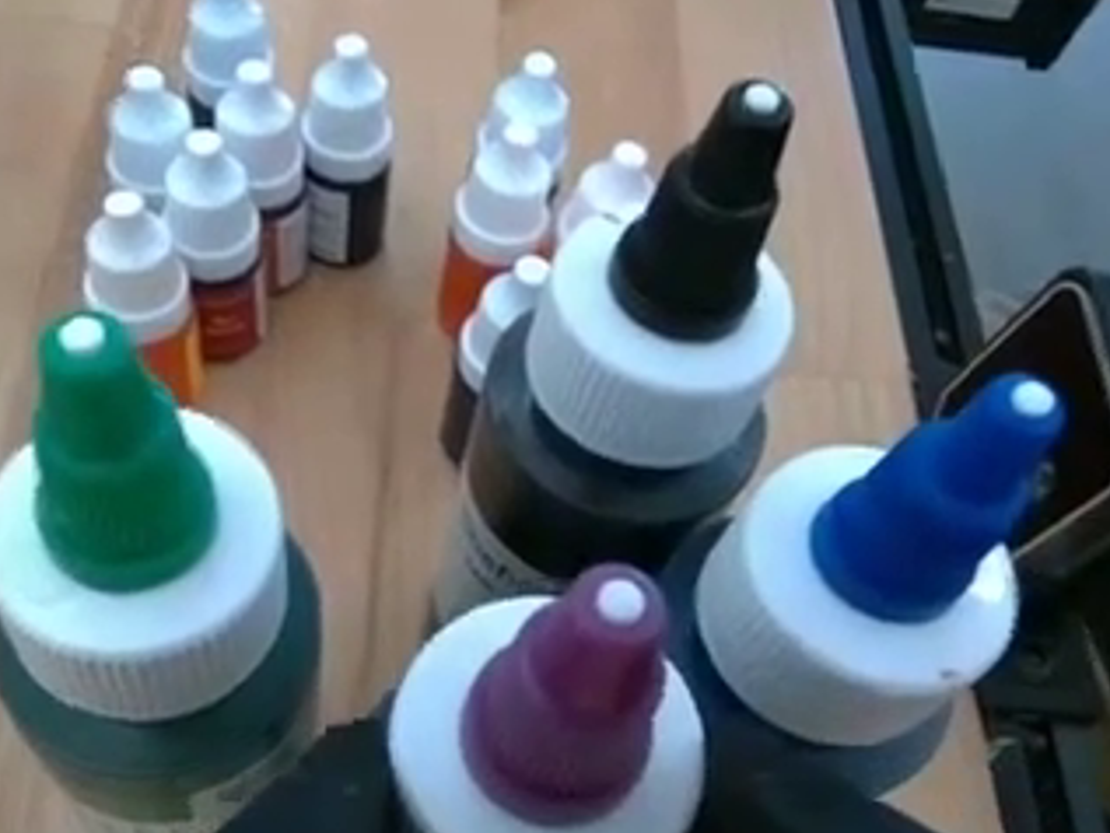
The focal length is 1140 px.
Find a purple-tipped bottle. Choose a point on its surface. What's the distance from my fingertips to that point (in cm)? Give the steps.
Where the fingertips would meet: pixel (524, 746), depth ~ 11.0 cm
Purple-tipped bottle: pixel (547, 785), depth ~ 8.6 cm
Ahead = object depth - fingertip depth = 8.6 - 11.0 = -2.4 cm
Right of the fingertips ~ 0.0 cm
Down from the fingertips ~ -0.1 cm
Total distance = sqrt(ahead**2 + right**2 + down**2) = sqrt((-2.4)**2 + 0.0**2 + (-0.1)**2) = 2.4 cm
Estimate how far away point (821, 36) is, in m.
0.30
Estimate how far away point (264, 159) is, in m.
0.21
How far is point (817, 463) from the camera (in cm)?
11.2
